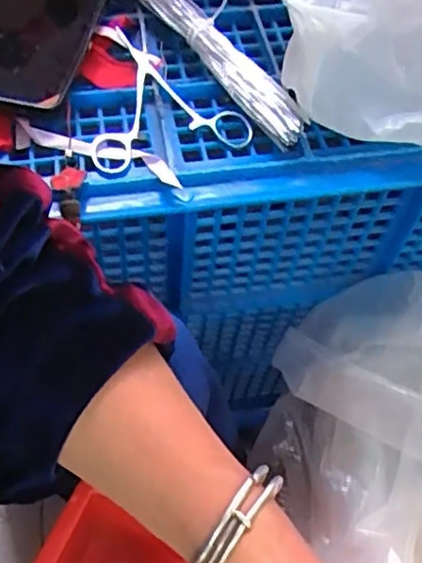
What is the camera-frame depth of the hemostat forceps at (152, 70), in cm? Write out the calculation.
Edge pixels: (92, 141), (252, 140)
Physical size across the line of sight ≈ 11.7 cm
Size in pixels = sqrt((252 - 92)^2 + (141 - 140)^2) = 160 px
Focal length ≈ 630 px
Depth = focal length * physical size / size in pixels = 630 * 11.7 / 160 = 46.1 cm
